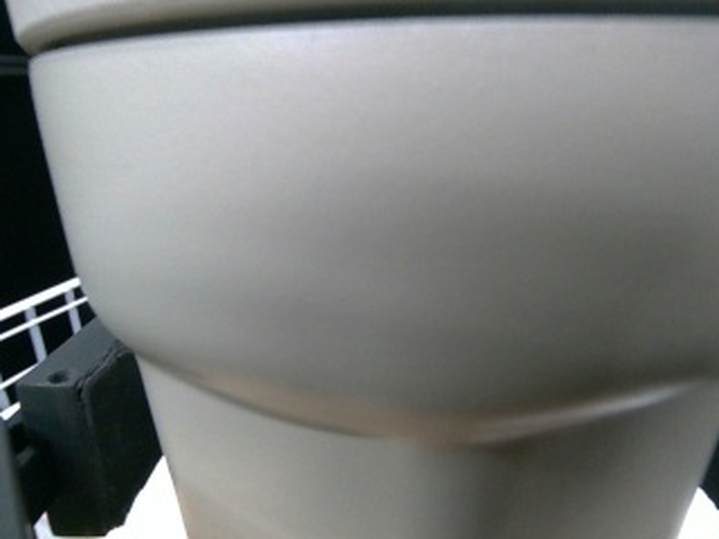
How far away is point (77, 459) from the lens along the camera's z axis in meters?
0.070

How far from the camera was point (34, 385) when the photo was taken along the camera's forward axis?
0.068m

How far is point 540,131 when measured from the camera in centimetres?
3.7

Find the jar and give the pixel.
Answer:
(428, 245)

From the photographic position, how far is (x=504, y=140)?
0.038m
